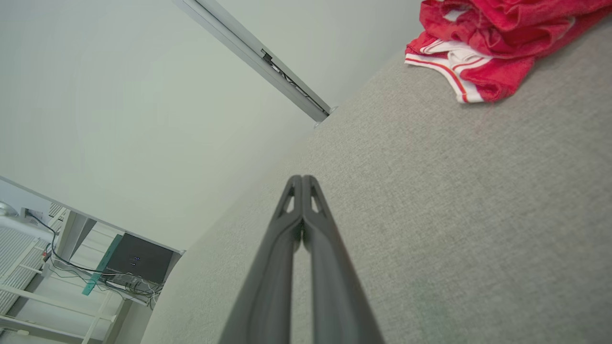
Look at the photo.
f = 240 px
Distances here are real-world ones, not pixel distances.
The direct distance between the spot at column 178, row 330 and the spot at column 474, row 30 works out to 607 millimeters.
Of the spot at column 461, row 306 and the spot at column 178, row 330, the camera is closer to the spot at column 461, row 306.
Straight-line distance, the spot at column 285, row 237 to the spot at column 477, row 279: 135 millimeters.
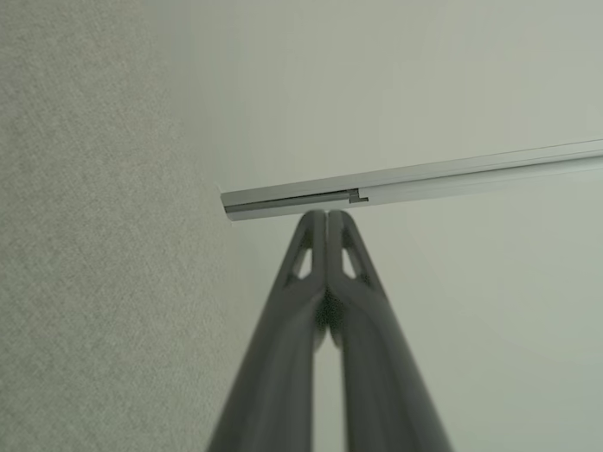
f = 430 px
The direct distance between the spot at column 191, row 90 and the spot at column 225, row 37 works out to 102 millimeters.
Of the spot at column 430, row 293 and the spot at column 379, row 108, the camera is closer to the spot at column 379, row 108.
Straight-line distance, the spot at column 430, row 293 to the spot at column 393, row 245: 136 millimeters.
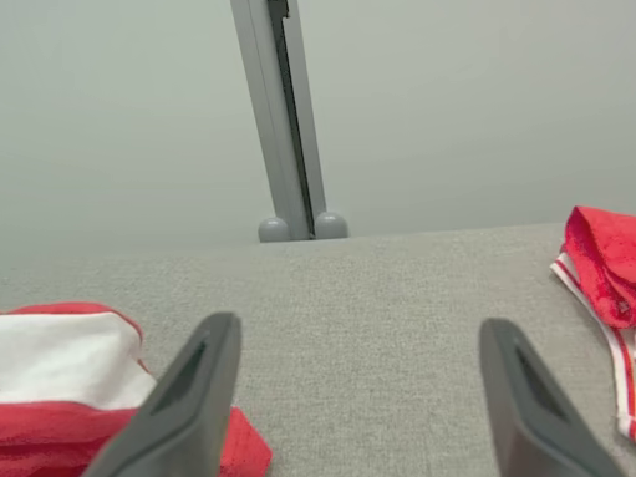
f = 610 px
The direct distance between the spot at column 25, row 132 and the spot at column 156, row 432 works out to 760 millimeters.
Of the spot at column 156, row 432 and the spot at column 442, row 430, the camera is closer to the spot at column 156, row 432.
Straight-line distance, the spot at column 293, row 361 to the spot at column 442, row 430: 91 millimeters.
